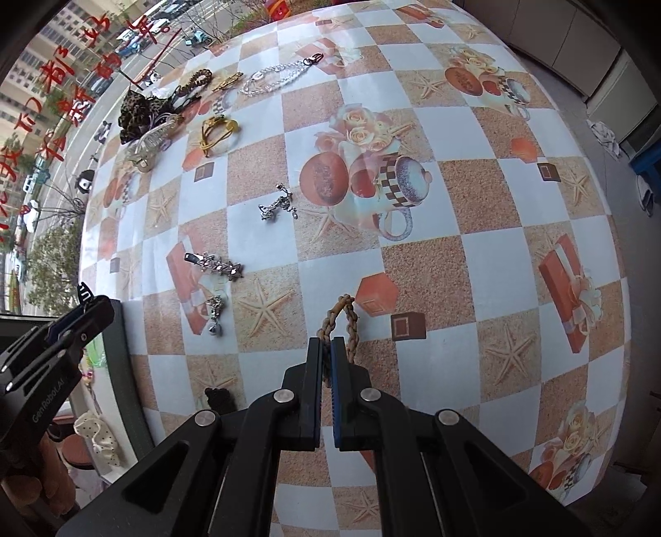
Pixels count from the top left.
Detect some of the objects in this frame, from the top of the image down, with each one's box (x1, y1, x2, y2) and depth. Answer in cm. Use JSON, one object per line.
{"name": "silver charm", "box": [239, 53, 323, 96], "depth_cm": 22.9}
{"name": "gold hair tie", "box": [200, 115, 239, 158], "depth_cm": 22.4}
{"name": "silver charm", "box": [258, 183, 297, 220], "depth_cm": 20.8}
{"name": "silver charm", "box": [184, 252, 243, 281], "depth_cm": 21.2}
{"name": "silver charm", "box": [206, 295, 225, 336], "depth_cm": 20.8}

